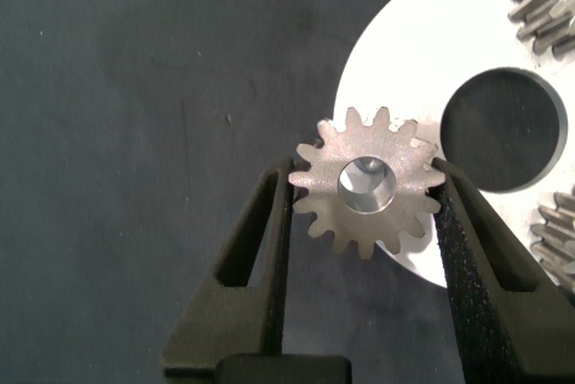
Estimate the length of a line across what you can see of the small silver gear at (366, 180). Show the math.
Real span ≈ 3.7 cm
Endpoints: (349, 242), (387, 110)
Span in pixels = √((387 - 349)² + (242 - 110)²) = 137 px
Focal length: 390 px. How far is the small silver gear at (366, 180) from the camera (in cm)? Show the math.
Depth = focal length × real span / span in pixels = 390 × 3.7 / 137 = 10.5 cm
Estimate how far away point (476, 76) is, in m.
0.17
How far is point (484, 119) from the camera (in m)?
0.17
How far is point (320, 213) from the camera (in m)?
0.11
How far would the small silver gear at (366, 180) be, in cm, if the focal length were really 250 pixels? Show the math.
Depth = focal length × real span / span in pixels = 250 × 3.7 / 137 = 6.8 cm
